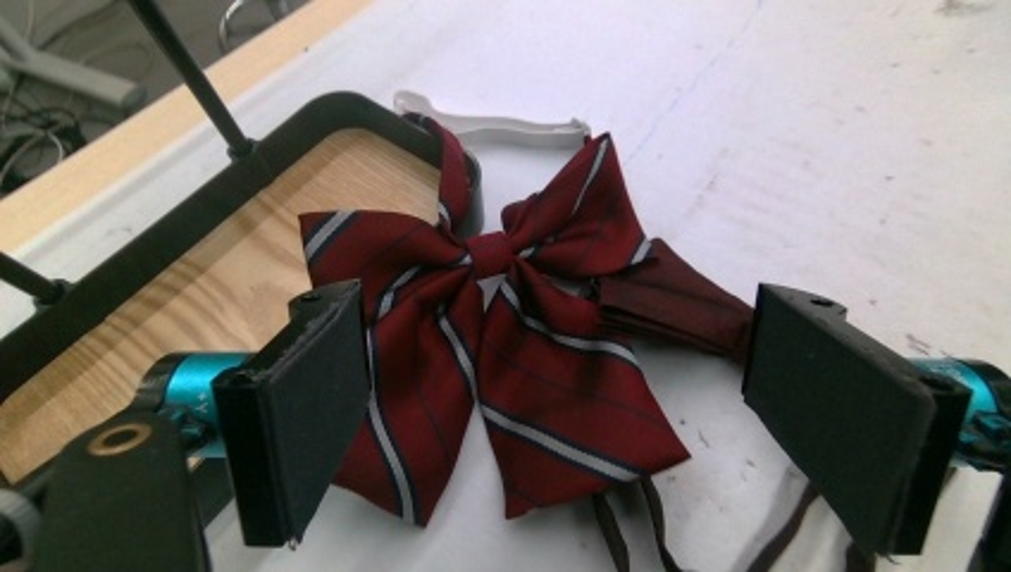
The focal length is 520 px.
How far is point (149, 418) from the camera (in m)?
0.064
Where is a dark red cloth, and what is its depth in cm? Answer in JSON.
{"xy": [520, 358], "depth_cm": 19.2}
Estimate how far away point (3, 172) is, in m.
1.179
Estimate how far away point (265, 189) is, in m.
0.241
